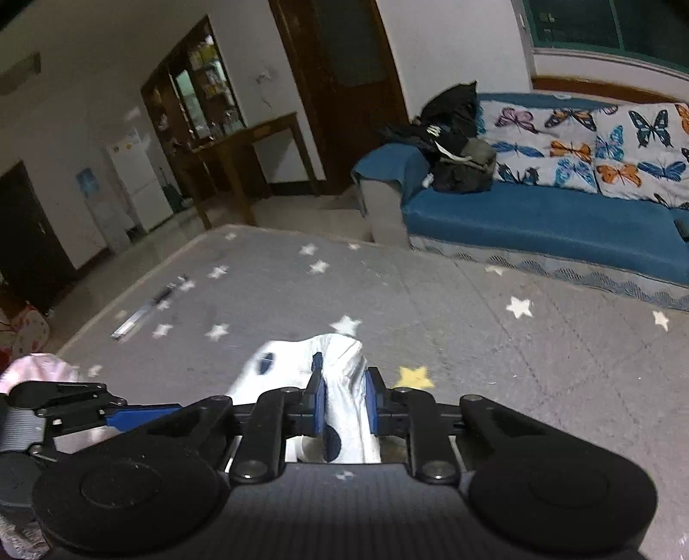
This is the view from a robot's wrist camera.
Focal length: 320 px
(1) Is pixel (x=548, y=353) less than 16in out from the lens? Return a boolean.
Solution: true
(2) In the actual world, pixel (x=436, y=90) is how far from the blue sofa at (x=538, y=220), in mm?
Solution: 1076mm
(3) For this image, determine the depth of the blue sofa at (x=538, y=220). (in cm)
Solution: 87.6cm
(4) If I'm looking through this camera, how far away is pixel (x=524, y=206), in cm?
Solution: 96.7cm
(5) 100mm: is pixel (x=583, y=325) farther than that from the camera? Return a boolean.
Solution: true
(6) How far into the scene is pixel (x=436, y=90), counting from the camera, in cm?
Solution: 145.0cm
